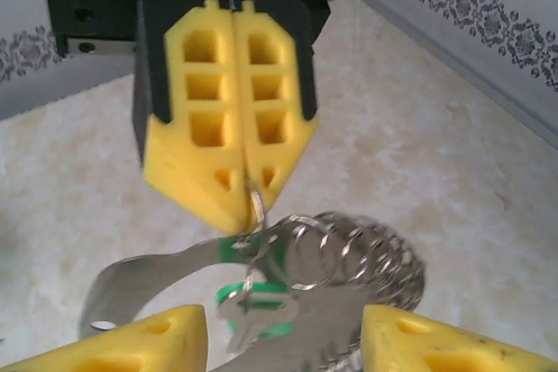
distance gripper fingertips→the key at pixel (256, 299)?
3.3 centimetres.
